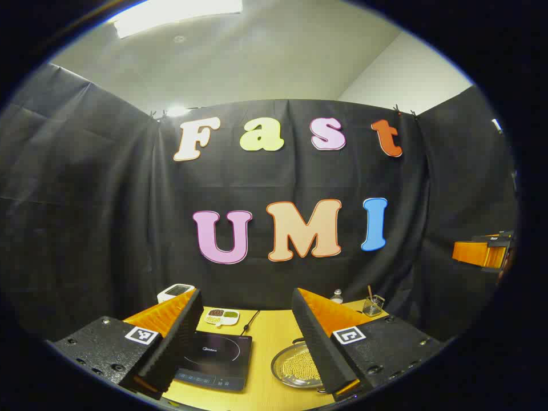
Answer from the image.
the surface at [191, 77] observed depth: 75.5 centimeters.
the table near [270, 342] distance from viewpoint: 49.8 centimeters.
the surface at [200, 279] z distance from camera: 78.5 centimeters.
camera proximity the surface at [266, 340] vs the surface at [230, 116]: The surface at [266, 340].
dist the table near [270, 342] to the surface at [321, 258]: 47.9 centimeters.
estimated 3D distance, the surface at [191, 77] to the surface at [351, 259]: 147.3 centimeters.
